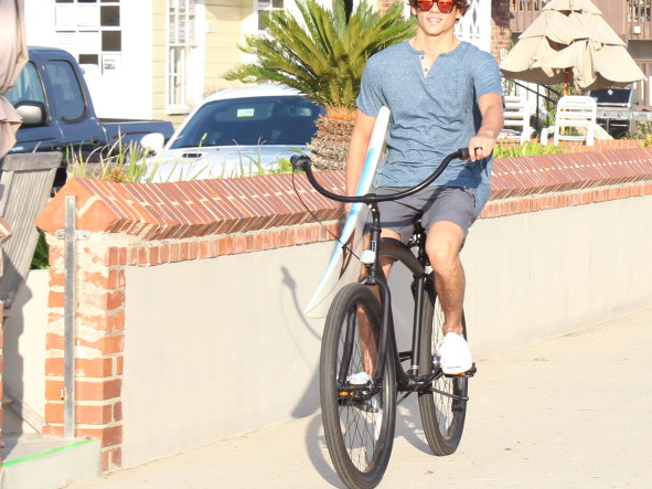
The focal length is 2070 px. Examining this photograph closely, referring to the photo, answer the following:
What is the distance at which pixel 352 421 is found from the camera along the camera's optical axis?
7.90 m

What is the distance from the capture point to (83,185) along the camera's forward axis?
8.24 metres

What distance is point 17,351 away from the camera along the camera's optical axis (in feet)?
27.6

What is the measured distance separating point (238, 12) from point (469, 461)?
61.1ft

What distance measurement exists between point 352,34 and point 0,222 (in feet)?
24.2

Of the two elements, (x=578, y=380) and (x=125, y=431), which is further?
(x=578, y=380)

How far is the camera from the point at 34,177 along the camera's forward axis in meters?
8.63

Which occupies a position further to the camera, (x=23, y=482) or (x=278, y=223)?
(x=278, y=223)

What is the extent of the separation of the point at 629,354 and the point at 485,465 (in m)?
4.00

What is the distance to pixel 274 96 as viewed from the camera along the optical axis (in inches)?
671

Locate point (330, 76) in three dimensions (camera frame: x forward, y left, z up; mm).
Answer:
(14887, -32, 1207)

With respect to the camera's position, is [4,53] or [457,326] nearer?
[457,326]

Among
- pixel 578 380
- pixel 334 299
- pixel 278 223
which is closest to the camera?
pixel 334 299

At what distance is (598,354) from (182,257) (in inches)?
174

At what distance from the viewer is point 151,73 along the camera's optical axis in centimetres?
2510

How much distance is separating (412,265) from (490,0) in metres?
23.1

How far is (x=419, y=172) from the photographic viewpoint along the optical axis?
8.25m

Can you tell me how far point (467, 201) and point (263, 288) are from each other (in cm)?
157

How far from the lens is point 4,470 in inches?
310

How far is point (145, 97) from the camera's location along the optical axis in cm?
2513

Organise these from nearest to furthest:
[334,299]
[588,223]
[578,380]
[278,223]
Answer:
[334,299], [278,223], [578,380], [588,223]

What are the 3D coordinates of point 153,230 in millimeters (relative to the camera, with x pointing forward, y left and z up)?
(8466, 699, 59)

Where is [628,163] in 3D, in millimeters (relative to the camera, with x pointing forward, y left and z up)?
(14812, -2176, 580)
